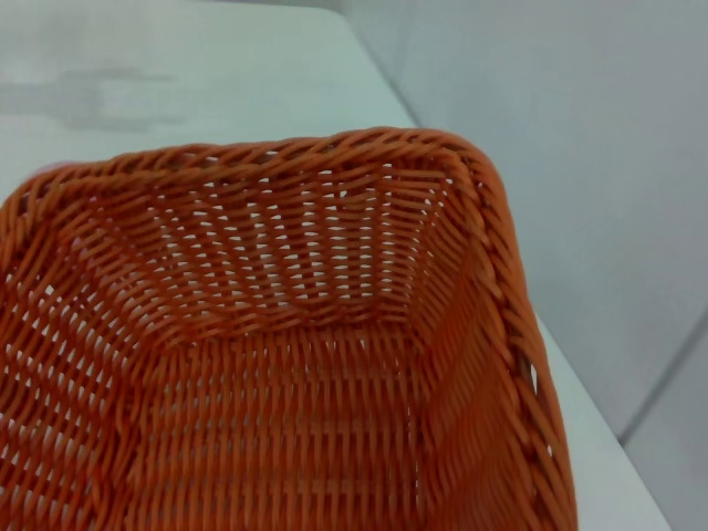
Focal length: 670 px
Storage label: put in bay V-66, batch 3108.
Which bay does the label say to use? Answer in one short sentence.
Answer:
The label says to use bay V-66.
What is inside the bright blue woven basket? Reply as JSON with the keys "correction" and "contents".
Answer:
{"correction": "The basket is reddish-orange, not blue.", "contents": "nothing visible"}
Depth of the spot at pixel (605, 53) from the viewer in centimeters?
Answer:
35.2 centimetres
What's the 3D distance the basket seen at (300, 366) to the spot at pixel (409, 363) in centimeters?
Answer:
6.0 centimetres
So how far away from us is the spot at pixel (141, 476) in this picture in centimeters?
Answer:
30.7 centimetres
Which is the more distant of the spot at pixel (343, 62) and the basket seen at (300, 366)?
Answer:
the spot at pixel (343, 62)
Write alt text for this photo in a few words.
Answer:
Empty reddish-orange woven basket on a white surface
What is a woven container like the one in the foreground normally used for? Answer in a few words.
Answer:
Holding or carrying things
